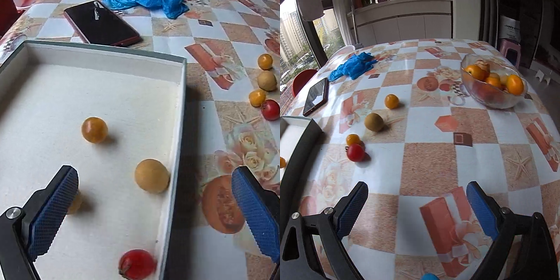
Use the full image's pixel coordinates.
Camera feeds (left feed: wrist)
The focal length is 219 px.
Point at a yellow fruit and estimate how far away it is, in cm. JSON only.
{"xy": [95, 129], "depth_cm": 17.7}
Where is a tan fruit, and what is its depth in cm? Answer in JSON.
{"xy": [151, 175], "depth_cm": 15.4}
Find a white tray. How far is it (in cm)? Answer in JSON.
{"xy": [103, 51], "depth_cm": 23.6}
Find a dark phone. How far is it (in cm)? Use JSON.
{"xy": [103, 28], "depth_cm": 31.0}
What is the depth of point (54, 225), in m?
0.07
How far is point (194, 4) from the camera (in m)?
0.41
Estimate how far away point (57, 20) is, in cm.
33.8
